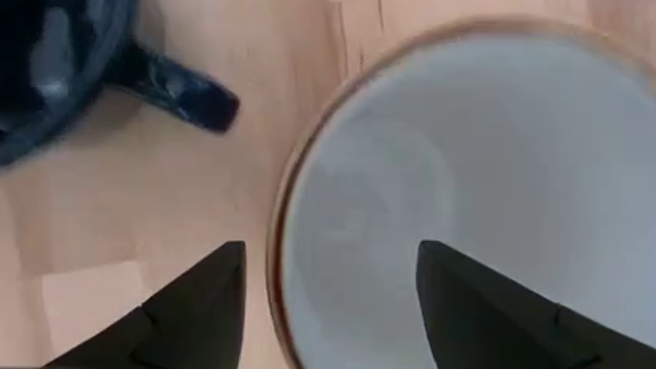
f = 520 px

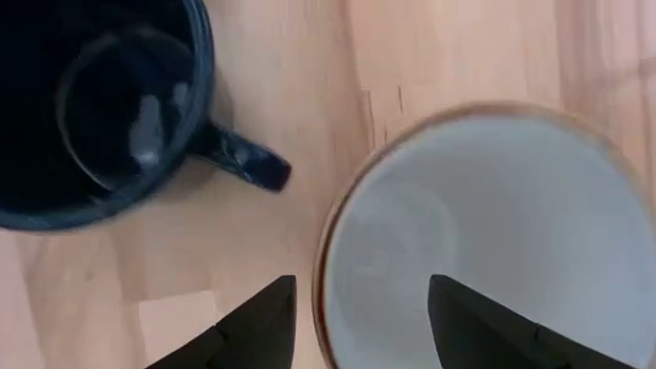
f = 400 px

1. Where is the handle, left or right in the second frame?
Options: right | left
left
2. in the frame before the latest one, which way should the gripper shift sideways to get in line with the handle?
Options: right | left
left
